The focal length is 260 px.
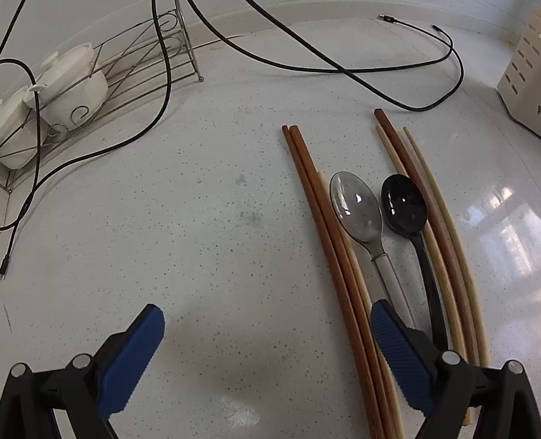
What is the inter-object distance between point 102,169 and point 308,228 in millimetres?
196

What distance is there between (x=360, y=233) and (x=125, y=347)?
137mm

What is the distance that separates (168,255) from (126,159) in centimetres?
11.0

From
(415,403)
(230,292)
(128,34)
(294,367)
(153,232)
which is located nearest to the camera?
(415,403)

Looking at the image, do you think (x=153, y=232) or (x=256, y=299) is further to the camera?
(x=153, y=232)

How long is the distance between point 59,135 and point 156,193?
0.184m

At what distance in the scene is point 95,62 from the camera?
0.651 ft

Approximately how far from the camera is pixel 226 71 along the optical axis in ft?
0.832

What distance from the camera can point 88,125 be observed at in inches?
9.60

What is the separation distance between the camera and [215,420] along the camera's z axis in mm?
118

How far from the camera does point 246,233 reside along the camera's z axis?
0.169 metres

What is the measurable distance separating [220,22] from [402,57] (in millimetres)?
241

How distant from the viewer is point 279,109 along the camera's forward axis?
0.217m

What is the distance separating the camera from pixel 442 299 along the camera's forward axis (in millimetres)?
137

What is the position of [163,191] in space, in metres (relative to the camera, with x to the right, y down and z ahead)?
(-0.082, -0.023, 0.189)

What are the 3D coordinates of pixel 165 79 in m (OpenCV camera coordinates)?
(-0.124, -0.168, 0.260)

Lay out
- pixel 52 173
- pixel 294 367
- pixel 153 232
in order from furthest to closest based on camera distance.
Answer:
pixel 52 173 > pixel 153 232 > pixel 294 367

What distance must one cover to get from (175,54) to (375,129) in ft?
0.888

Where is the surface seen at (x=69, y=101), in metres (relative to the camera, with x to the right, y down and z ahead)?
(-0.208, -0.127, 0.190)

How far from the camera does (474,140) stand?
0.632ft

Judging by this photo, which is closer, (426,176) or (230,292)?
(230,292)

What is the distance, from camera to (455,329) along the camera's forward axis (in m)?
0.125

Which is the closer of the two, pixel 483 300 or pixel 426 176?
pixel 483 300
